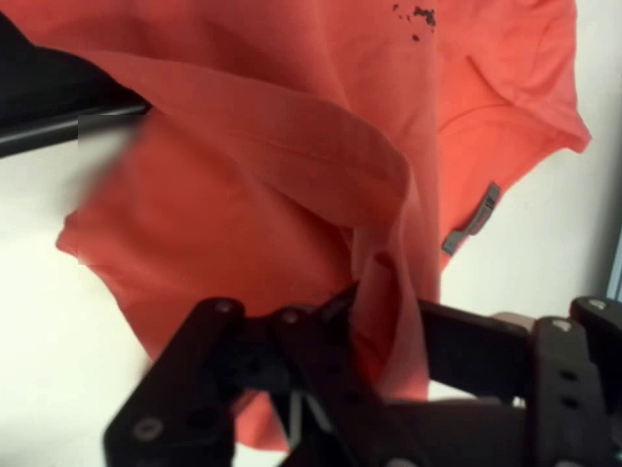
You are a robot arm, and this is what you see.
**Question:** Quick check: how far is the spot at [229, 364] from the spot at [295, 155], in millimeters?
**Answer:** 89 millimeters.

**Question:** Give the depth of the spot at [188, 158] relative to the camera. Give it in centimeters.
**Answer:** 25.6 centimeters.

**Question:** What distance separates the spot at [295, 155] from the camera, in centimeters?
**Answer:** 17.3 centimeters.

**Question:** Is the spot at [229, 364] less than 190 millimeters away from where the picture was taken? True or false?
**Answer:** True.

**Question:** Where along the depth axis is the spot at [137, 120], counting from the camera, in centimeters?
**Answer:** 25.6 centimeters.

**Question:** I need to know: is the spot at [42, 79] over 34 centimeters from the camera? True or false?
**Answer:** False.

